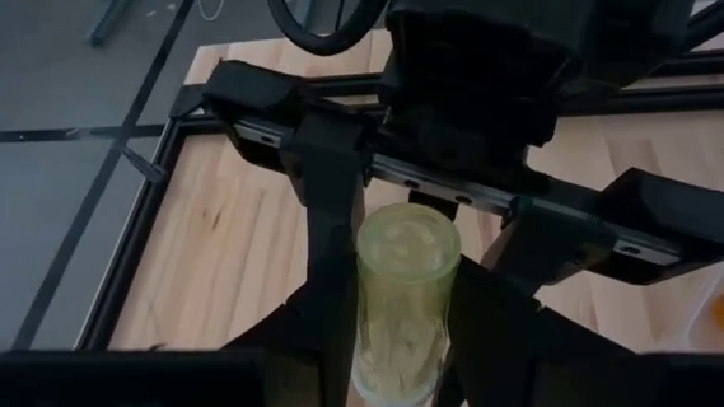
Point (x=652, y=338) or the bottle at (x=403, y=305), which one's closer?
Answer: The bottle at (x=403, y=305)
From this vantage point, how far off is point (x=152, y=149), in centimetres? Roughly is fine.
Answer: 181cm
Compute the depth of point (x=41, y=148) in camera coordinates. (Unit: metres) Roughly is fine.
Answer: 1.94m
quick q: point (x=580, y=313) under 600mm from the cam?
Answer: Yes
